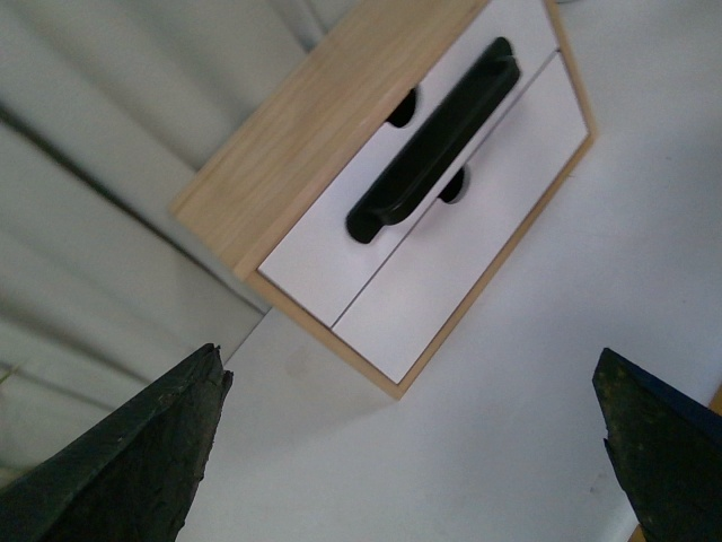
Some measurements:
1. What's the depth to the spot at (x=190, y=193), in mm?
490
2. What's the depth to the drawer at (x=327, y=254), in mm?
331
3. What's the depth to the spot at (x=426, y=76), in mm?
333
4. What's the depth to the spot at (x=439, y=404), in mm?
395
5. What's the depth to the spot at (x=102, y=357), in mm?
536
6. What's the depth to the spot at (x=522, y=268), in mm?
433
